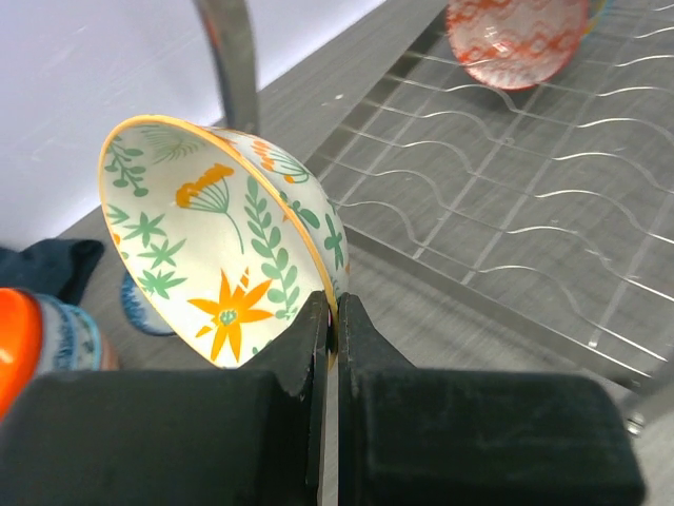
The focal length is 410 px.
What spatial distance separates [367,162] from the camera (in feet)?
1.408

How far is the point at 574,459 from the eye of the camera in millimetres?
30

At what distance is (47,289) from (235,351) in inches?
13.54

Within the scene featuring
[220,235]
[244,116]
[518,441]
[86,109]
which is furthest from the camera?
[86,109]

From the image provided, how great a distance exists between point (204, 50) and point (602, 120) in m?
0.444

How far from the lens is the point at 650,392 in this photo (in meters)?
0.260

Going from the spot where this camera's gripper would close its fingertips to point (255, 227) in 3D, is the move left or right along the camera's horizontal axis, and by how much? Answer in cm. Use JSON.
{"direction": "left", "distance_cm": 3.4}

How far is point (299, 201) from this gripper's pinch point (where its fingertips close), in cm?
4.2

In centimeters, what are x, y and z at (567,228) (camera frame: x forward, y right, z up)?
(33.3, 18.7, 2.2)

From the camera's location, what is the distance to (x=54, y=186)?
49.4 centimetres

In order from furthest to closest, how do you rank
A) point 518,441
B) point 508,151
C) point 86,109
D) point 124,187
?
1. point 86,109
2. point 508,151
3. point 124,187
4. point 518,441

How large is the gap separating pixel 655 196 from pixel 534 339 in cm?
15.7

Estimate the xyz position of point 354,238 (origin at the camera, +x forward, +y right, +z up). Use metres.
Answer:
(0.386, 0.016, 0.015)

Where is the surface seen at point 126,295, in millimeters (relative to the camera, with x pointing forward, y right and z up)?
(352, -180, -35)

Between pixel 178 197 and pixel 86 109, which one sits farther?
pixel 86 109

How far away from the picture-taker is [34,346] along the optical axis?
0.270 metres

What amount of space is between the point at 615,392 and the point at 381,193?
9.67 inches

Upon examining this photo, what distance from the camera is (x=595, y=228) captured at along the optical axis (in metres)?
0.326

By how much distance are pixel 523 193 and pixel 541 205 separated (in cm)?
1.9

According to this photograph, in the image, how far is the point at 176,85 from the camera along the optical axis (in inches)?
20.01

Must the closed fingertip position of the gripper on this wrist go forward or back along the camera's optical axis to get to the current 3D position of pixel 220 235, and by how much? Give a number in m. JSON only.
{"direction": "forward", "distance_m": 0.042}

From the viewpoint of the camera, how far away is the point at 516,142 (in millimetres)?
390

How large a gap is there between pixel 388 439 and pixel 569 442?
1.4 centimetres

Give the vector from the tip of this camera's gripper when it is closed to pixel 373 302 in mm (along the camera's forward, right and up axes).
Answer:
(198, 33, -22)

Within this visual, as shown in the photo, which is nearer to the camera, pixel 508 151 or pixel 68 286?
pixel 508 151

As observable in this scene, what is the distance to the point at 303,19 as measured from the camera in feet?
1.810

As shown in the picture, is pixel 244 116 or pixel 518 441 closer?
pixel 518 441
